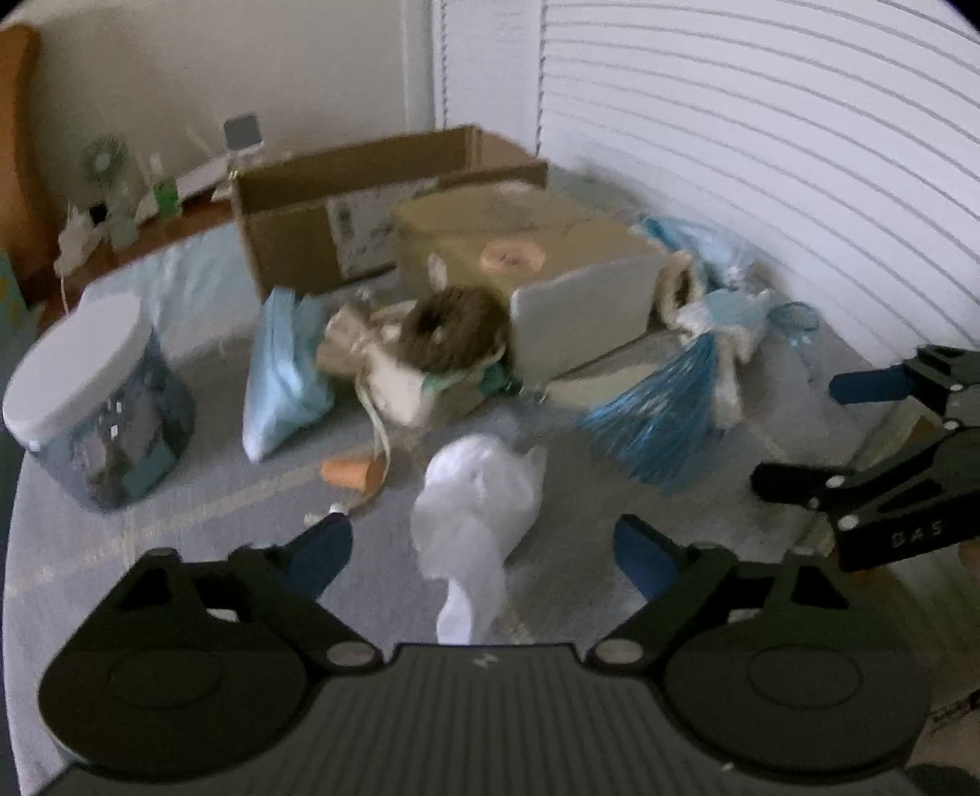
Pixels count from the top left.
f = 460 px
Q: Which side, left or right, should the arm veer to deliberately nudge the blue packet at column 282, row 374?
1) right
2) left
A: 2
Q: Which side of the orange cone needs a block so the white-lidded jar can't slide sideways into it, right or left, from the camera's view?
1) left
2) right
A: 1
Q: Cutting the photo along a vertical line between the white-lidded jar and the blue packet at column 282, row 374, which half, left or right, would the white-lidded jar end up in?
1) right
2) left
A: 2
